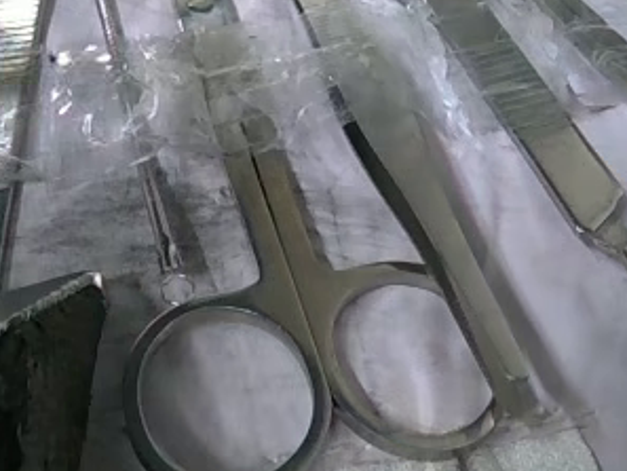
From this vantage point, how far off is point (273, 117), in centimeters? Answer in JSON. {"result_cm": 12.4}
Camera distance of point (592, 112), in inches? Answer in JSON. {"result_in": 5.0}
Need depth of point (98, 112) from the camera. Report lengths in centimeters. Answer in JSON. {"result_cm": 12.4}
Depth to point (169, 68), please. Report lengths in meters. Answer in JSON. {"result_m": 0.130}
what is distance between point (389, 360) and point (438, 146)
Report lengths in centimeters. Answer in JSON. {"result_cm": 3.5}
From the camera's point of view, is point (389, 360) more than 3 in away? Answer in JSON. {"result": true}
